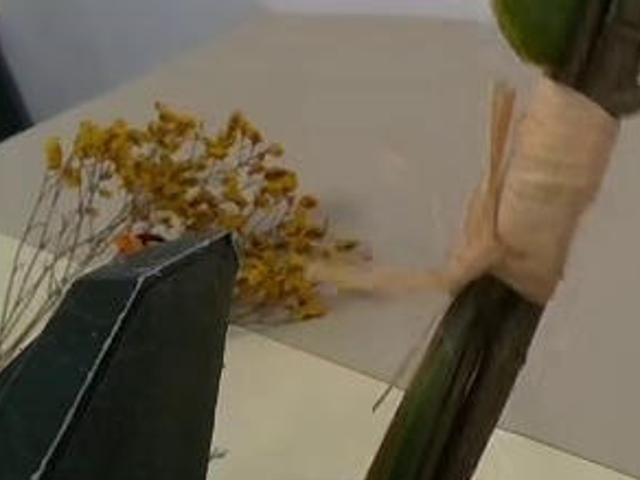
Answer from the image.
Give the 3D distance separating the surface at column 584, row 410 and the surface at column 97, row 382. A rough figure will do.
~28 cm
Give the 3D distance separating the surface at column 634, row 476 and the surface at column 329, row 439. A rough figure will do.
~12 cm
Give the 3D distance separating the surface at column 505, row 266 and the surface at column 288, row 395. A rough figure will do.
~29 cm
